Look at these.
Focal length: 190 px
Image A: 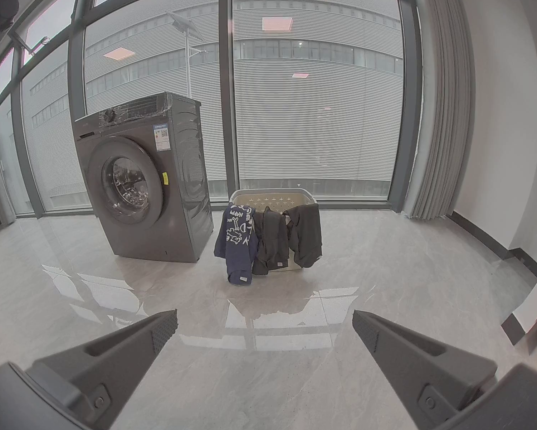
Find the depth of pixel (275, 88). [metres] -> about 1.26 m
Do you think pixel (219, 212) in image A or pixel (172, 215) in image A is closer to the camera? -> pixel (172, 215) in image A
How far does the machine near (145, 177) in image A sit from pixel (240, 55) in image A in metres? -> about 1.17 m
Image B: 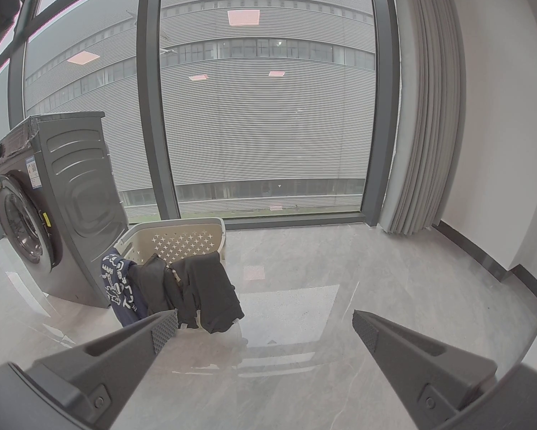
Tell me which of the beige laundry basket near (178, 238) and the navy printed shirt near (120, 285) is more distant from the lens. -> the beige laundry basket
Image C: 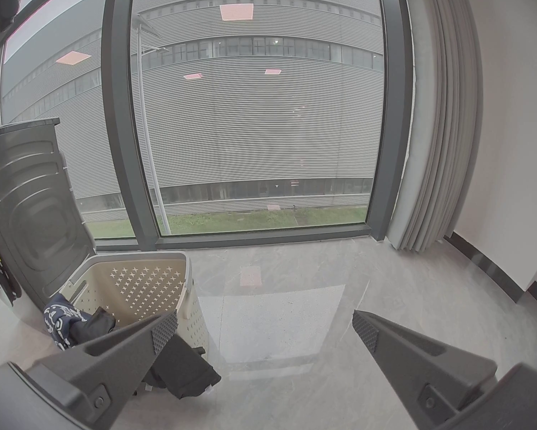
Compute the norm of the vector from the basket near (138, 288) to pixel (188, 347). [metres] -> about 0.35 m
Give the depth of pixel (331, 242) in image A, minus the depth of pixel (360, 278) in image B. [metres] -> 0.29 m
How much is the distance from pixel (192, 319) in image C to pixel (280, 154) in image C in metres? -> about 0.88 m
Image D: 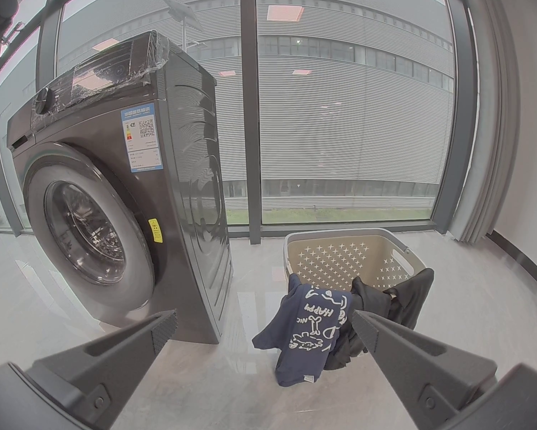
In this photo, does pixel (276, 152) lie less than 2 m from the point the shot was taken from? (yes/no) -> yes
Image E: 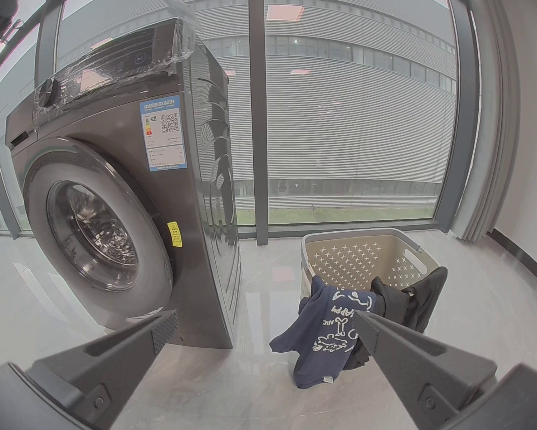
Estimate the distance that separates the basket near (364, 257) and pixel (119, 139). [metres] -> about 0.75 m
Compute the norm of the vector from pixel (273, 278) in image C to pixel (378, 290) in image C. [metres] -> about 0.51 m
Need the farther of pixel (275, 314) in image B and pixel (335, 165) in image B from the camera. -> pixel (335, 165) in image B
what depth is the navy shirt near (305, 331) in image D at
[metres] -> about 0.34 m
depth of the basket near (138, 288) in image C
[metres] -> about 0.52 m
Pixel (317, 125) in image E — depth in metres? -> about 0.98 m
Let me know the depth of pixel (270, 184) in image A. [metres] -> about 1.59 m
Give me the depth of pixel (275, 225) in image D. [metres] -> about 1.23 m
